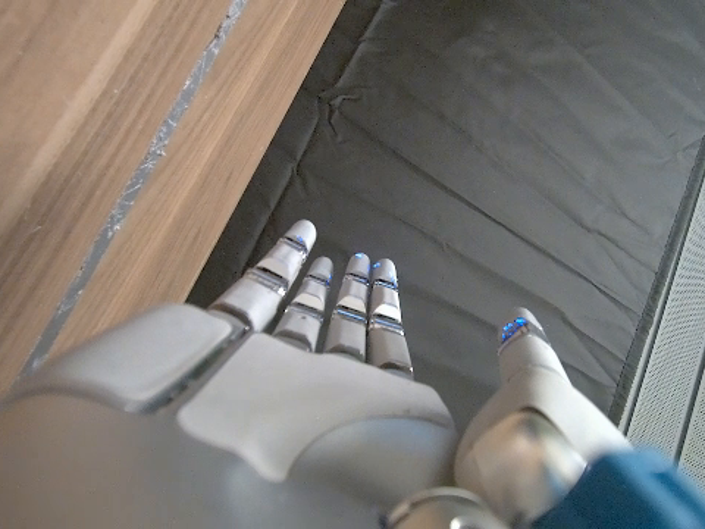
depth from camera for the spot at pixel (626, 319)
Round it.
=> 24 in
How far apart are the spot at pixel (322, 180) and the spot at pixel (654, 384) in real space, point to point? Round it.
=> 59 in
How far from the camera would you say the spot at pixel (654, 384) is? Round it.
=> 45 in
Length of the straight line joining the spot at pixel (428, 250) and the spot at pixel (607, 109)? Round it.
=> 19 in
how far away is the spot at pixel (626, 290) from the spot at pixel (244, 34)
Round it.
=> 30 in
